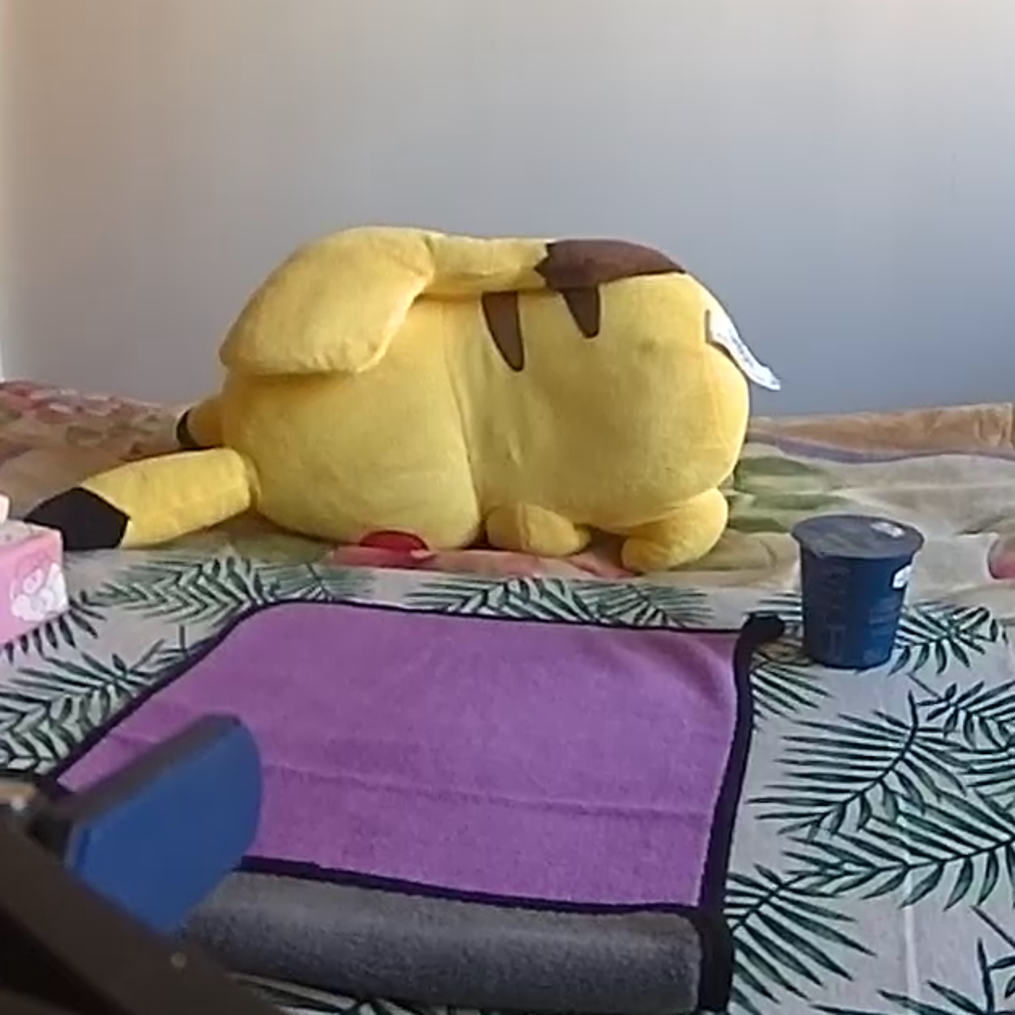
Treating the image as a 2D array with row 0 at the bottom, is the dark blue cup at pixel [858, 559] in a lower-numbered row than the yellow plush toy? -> yes
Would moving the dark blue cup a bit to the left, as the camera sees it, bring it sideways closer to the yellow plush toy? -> yes
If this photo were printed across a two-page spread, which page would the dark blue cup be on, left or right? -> right
